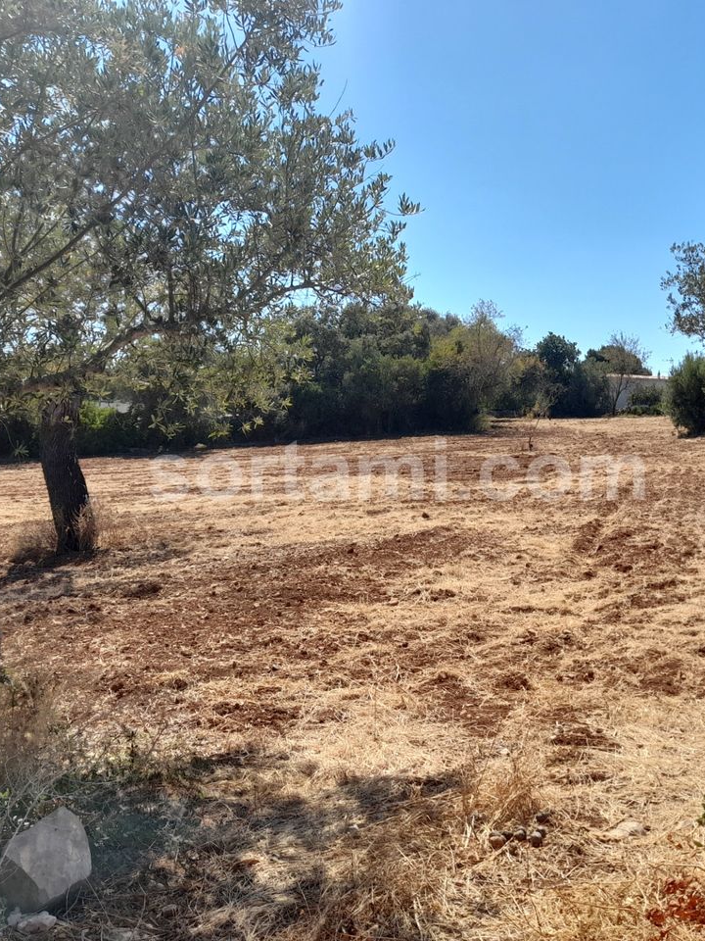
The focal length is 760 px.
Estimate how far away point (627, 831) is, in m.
3.092
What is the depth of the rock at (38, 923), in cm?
253.3
